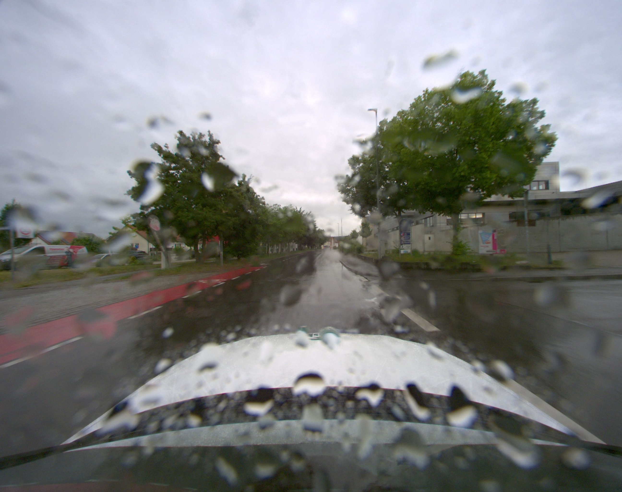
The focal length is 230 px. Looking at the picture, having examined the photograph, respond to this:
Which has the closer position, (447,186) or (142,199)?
(447,186)

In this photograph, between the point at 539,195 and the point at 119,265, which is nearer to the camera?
the point at 119,265

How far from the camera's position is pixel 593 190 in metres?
34.2

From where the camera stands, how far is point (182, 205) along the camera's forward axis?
44.8 feet

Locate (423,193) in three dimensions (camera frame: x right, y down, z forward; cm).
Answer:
(636, -293, 1362)

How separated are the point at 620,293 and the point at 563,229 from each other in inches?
534

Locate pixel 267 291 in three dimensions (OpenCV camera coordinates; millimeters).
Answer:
(-1639, 1576, 7928)

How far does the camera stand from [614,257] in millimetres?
10775

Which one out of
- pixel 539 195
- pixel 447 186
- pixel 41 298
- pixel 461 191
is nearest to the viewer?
pixel 41 298

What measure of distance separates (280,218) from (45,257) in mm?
20256

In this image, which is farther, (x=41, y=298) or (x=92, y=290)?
(x=92, y=290)

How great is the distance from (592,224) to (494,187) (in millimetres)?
6903

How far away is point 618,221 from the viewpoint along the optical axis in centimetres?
1384

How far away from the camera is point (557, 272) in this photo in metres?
8.15

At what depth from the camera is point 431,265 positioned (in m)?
11.2

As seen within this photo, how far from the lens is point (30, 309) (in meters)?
5.87

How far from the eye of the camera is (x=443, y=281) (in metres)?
8.73

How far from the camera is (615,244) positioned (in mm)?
13908

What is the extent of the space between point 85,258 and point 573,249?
36.2 m

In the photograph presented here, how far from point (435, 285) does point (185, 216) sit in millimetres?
13274

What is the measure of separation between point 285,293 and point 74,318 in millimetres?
4950

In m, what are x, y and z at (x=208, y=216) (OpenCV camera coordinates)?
(-6.49, -1.69, 14.17)

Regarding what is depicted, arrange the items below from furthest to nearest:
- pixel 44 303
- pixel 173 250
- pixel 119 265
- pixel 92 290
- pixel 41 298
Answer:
pixel 173 250 → pixel 119 265 → pixel 92 290 → pixel 41 298 → pixel 44 303
